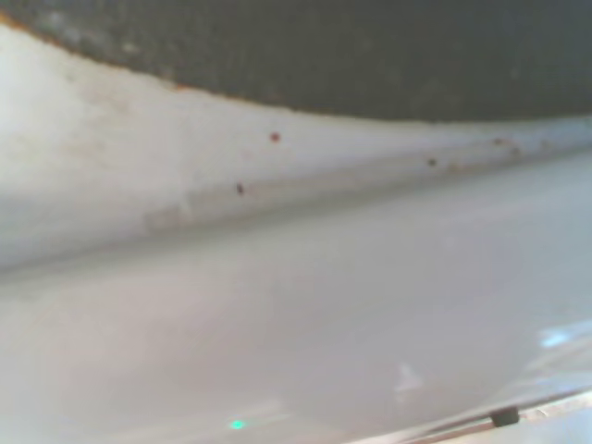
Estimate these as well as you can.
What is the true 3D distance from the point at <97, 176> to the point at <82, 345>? Roughly 2 cm
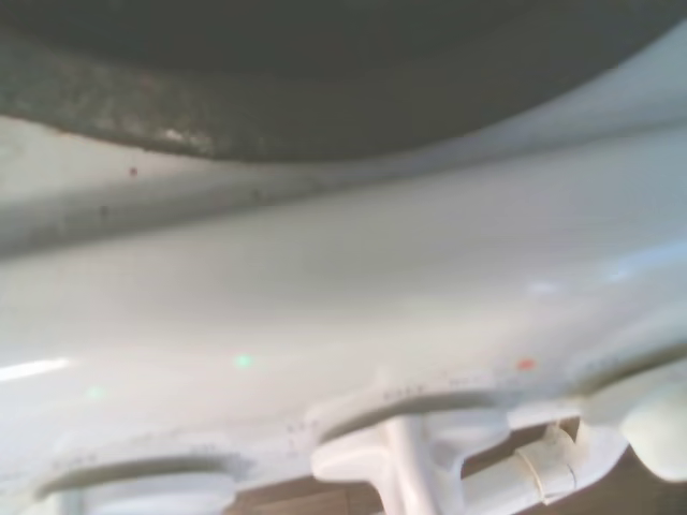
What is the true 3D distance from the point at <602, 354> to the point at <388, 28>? Roughly 8 cm
